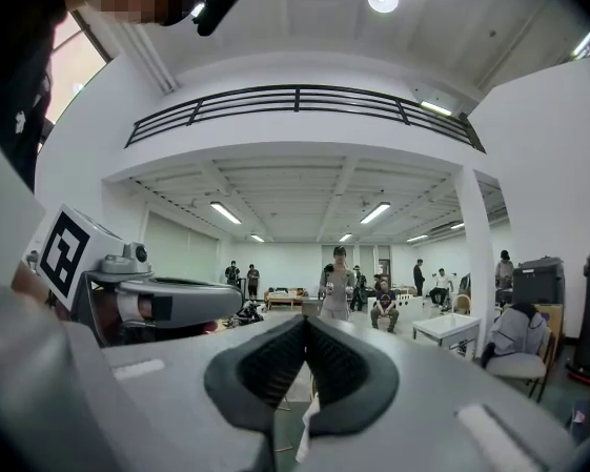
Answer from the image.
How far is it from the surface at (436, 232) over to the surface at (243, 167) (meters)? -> 6.011
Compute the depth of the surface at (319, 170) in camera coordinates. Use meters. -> 2.236
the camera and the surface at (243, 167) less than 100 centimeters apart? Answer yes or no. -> no
